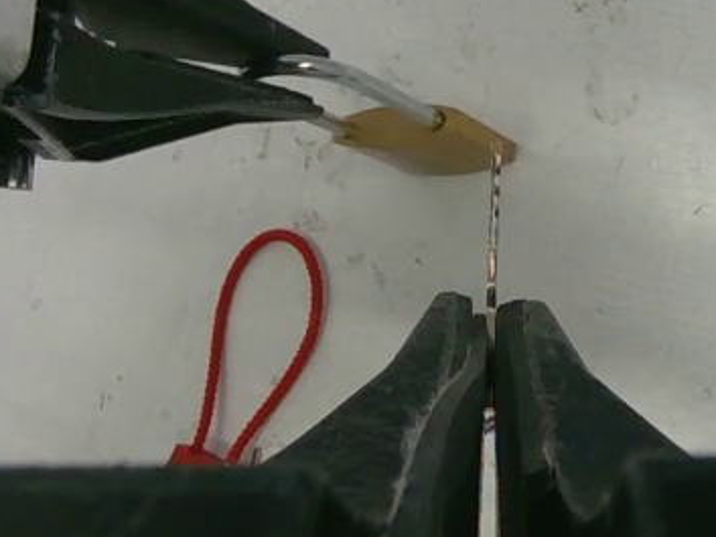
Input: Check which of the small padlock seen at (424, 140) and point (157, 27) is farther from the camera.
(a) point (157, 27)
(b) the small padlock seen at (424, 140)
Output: (b) the small padlock seen at (424, 140)
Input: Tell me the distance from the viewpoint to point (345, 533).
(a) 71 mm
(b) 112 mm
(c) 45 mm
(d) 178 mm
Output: (c) 45 mm
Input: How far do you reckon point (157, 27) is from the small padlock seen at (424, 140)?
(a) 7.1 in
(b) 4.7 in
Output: (b) 4.7 in
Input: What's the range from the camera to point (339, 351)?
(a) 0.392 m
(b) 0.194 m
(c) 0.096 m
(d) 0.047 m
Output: (a) 0.392 m
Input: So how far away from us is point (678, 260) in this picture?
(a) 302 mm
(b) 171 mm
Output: (a) 302 mm
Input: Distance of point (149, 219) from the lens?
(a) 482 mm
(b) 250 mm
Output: (a) 482 mm
